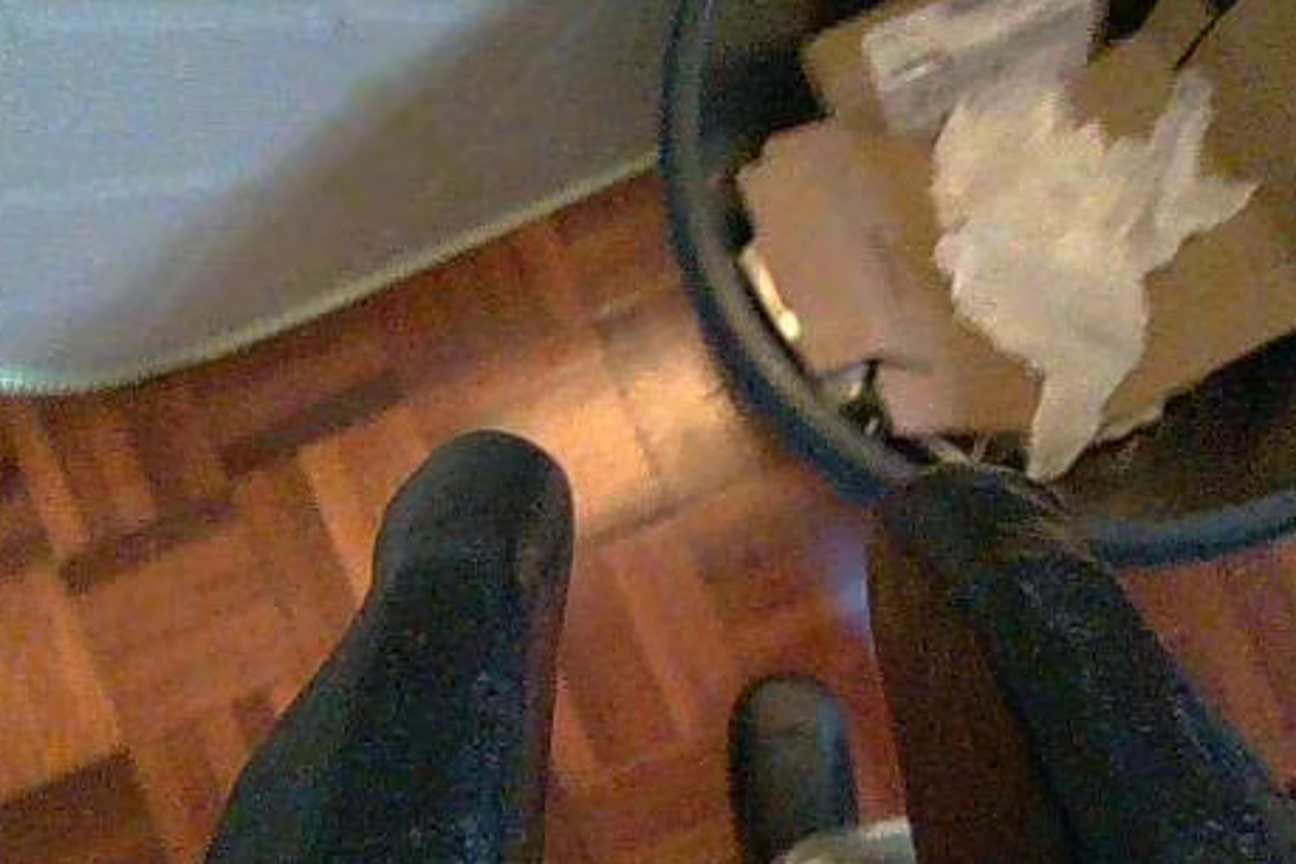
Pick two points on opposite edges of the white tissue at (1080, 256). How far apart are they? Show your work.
Physical size ≈ 12.5 cm
Edge pixels: (959, 310), (1246, 184)
Apparent size = √((1246 − 959)² + (310 − 184)²) = 313 px
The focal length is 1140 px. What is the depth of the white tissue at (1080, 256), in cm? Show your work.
Distance from the camera = focal length × physical size / apparent size = 1140 × 12.5 / 313 = 45.5 cm
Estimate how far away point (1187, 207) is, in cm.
46.3
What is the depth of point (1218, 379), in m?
0.466
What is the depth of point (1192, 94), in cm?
46.7
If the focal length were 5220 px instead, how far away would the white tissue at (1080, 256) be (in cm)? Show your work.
Distance from the camera = focal length × physical size / apparent size = 5220 × 12.5 / 313 = 208.5 cm
